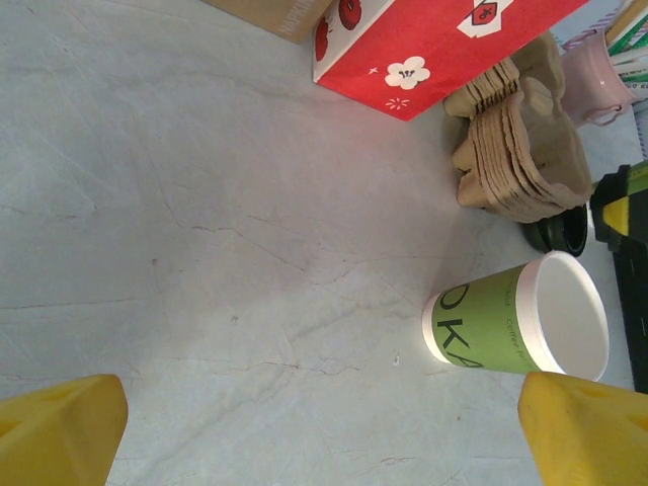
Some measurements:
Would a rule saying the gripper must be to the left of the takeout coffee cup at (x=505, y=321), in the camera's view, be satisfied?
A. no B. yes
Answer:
B
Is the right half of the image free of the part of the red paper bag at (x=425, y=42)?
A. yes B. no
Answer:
B
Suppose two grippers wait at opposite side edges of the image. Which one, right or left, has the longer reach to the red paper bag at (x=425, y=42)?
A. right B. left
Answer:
B
